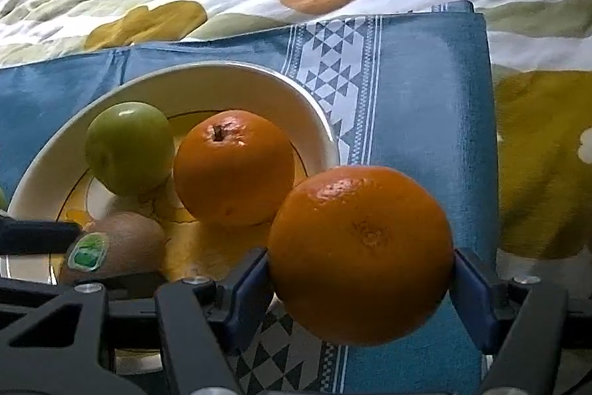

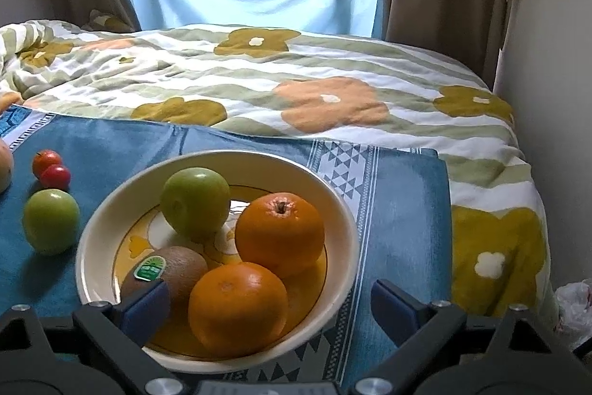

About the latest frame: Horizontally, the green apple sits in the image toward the left.
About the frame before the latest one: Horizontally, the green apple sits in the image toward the left.
